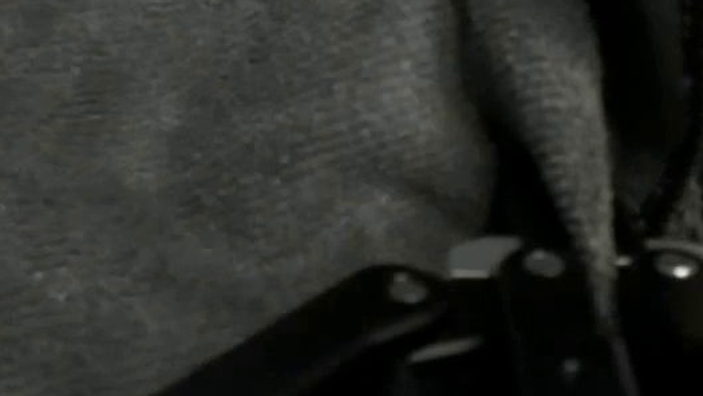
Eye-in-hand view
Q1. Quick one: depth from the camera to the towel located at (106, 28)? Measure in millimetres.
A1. The camera is 177mm from the towel located at (106, 28).

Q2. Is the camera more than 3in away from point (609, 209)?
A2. Yep

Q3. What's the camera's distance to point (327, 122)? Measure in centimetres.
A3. Estimated at 16.3cm.

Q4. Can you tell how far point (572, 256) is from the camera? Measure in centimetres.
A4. 13.2cm from the camera.

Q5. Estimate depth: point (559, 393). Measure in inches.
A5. That's 3.8in.

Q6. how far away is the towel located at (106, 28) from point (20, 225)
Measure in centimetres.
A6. That's roughly 3.8cm.

